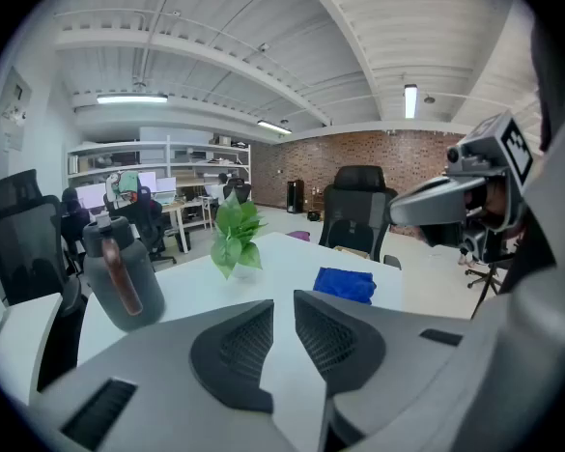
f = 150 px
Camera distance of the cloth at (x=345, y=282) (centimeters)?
37 centimeters

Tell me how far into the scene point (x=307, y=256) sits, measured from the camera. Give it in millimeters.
536 millimeters

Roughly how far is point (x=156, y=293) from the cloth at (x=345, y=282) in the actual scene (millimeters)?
457 millimeters

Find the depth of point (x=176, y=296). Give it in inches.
12 inches

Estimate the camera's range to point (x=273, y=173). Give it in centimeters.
521 centimeters

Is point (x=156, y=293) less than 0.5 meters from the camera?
yes

